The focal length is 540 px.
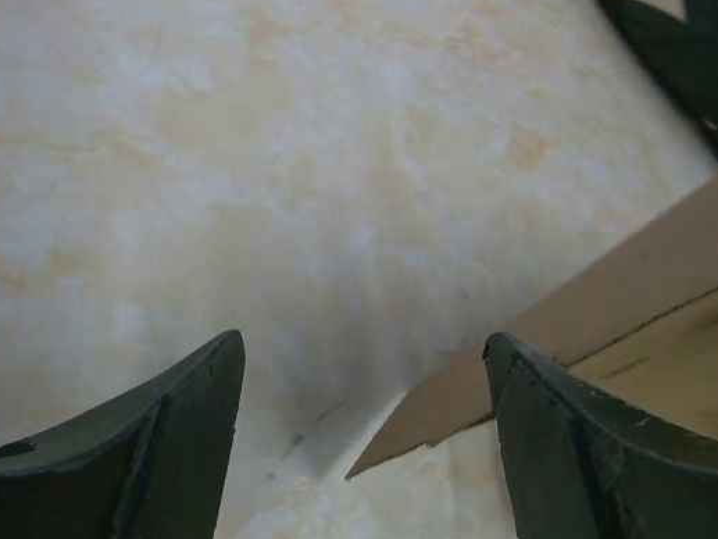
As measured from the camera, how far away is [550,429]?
9.8 centimetres

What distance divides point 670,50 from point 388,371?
417mm

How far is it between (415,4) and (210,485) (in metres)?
0.356

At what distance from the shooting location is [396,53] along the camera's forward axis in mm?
348

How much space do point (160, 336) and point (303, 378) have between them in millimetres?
63

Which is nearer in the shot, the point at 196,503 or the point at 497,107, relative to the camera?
the point at 196,503

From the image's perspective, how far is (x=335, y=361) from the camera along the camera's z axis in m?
0.248

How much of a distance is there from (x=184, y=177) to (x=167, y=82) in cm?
5.1

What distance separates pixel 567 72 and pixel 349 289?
307mm

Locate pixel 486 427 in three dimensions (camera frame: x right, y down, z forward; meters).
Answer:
(0.066, 0.081, 0.276)

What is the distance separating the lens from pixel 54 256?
207 mm

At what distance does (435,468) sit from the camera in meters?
0.253

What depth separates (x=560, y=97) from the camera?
427 mm

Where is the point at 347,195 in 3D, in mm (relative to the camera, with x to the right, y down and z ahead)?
(-6, -39, 287)

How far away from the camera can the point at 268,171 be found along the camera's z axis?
0.268m

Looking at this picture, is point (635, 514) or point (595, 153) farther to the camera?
point (595, 153)

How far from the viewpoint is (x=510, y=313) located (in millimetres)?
314

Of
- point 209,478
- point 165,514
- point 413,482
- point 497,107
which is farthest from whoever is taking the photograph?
point 497,107

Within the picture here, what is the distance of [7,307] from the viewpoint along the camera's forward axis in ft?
0.635

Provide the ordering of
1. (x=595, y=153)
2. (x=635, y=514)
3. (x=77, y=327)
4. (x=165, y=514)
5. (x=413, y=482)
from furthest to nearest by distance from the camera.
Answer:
1. (x=595, y=153)
2. (x=413, y=482)
3. (x=77, y=327)
4. (x=165, y=514)
5. (x=635, y=514)

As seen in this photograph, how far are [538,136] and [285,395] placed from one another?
27.3cm

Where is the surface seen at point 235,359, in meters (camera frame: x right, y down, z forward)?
(-0.032, 0.023, 0.140)

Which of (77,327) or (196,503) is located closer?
(196,503)
